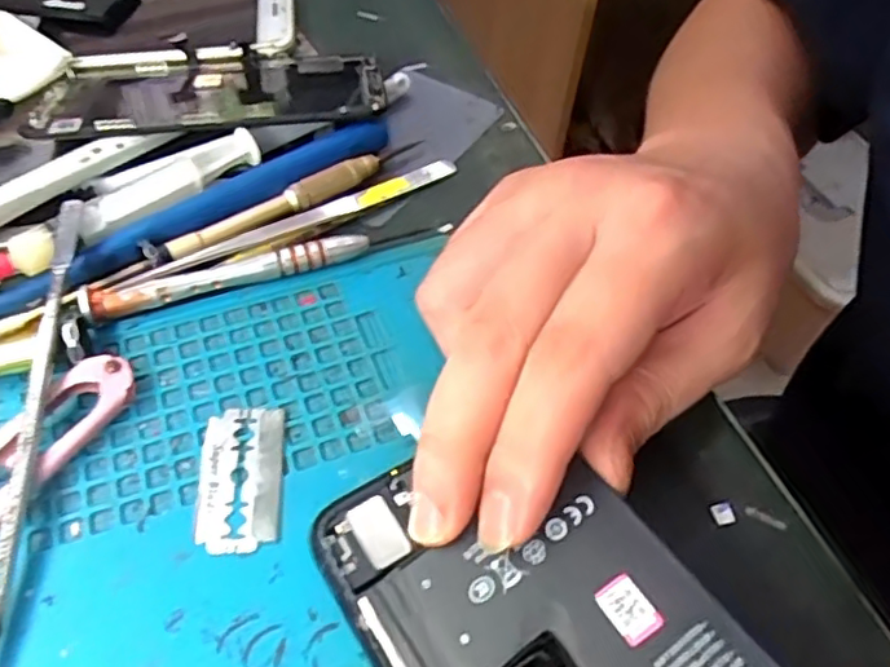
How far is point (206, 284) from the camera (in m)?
0.239
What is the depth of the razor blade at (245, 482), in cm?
20.3
